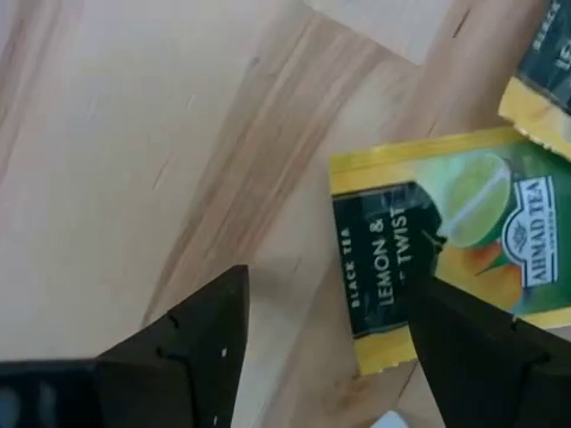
[INFO] lens-to-spot at pixel (x=413, y=231) distance: 11.6 cm
[INFO] the yellow-green packet at (x=460, y=238) depth from viewpoint: 11.7 cm
[INFO] measured depth of the spot at pixel (x=137, y=104): 11.0 cm
[INFO] the spot at pixel (x=136, y=272) depth value: 11.8 cm
[INFO] camera depth of the spot at pixel (x=157, y=231): 11.6 cm
